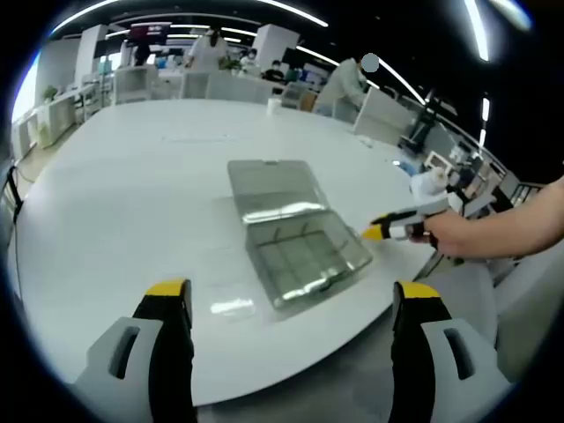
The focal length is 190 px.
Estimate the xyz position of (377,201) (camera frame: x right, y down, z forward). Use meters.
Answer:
(0.263, -0.008, 0.515)

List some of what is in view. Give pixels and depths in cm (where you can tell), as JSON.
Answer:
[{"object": "clear divider", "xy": [231, 307]}, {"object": "white table", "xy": [132, 194], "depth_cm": 26.6}, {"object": "guide fixture", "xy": [304, 260], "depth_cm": 28.5}]

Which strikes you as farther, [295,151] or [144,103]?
[144,103]

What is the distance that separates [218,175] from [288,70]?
3891 millimetres

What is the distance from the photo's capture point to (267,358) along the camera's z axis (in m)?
0.16

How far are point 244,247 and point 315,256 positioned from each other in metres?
0.12

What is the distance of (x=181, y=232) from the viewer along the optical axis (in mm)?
254

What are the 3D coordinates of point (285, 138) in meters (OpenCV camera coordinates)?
(-0.016, -0.246, 0.676)

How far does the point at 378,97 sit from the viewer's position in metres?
1.02

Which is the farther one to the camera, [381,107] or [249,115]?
[381,107]

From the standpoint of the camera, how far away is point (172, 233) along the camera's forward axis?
246 mm

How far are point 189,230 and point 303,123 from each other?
0.87 m

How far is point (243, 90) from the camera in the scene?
1010 millimetres

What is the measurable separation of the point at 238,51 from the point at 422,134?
454.1 centimetres

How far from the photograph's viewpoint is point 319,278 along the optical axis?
0.27 meters

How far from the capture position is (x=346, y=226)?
308 millimetres

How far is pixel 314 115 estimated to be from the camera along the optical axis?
51.29 inches

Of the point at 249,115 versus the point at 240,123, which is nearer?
the point at 240,123
